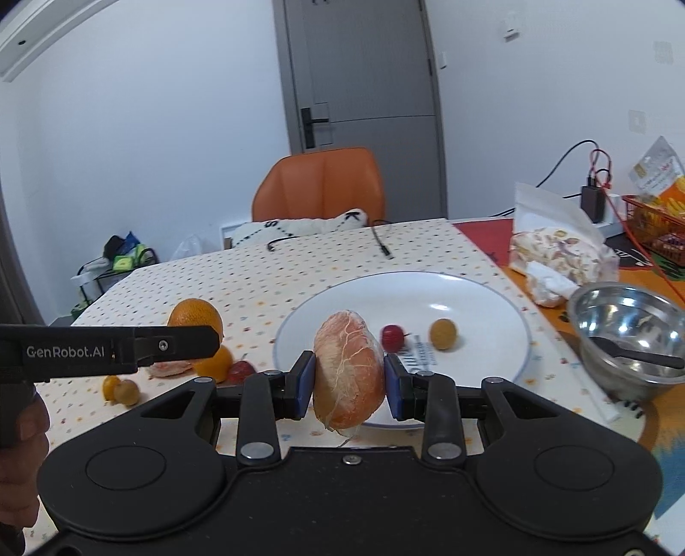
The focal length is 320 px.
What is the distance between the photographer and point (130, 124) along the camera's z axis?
146.3 cm

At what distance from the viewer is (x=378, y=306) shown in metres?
0.331

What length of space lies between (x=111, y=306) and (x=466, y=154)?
1605 mm

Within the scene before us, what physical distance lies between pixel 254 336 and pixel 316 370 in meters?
0.231

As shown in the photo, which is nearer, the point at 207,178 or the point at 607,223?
the point at 607,223

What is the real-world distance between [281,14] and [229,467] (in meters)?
2.042

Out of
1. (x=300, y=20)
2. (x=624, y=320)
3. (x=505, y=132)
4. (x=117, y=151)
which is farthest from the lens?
(x=117, y=151)

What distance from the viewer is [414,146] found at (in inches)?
68.34

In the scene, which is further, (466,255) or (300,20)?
(300,20)

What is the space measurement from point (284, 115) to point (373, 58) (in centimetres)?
60.9

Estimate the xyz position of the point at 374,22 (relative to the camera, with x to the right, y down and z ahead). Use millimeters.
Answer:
(131, -1493, 1391)

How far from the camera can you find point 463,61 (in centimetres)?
119.6

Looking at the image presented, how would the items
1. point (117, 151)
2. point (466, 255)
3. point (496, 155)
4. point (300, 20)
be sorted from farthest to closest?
point (117, 151), point (300, 20), point (496, 155), point (466, 255)

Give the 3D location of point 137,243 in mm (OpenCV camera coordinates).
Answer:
(-1412, -253, 1751)

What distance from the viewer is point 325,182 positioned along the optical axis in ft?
3.485

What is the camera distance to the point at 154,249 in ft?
5.972

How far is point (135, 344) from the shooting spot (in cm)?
10.8

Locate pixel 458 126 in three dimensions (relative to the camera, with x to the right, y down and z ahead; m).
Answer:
(0.559, -0.814, 1.473)

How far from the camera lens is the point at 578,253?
0.301 meters

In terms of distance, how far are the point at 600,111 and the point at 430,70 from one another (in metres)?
1.287

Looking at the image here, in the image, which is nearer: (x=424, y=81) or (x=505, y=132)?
(x=505, y=132)

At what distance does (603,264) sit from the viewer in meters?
0.284

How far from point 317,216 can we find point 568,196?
2.761ft
